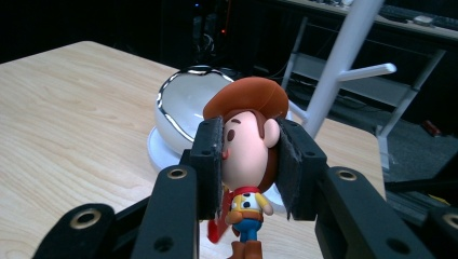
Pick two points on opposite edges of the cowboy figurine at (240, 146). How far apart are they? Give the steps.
Real span ≈ 5.8 cm
Edges: (229, 224), (250, 78)
Span in pixels = √((250 − 229)² + (224 − 78)²) = 148 px
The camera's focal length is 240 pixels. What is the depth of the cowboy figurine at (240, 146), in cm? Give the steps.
Depth = focal length × real span / span in pixels = 240 × 5.8 / 148 = 9.4 cm
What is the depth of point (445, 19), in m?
1.07
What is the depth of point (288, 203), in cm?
8.4
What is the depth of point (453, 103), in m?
1.66
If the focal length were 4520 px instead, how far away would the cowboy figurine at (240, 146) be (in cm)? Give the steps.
Depth = focal length × real span / span in pixels = 4520 × 5.8 / 148 = 177.1 cm
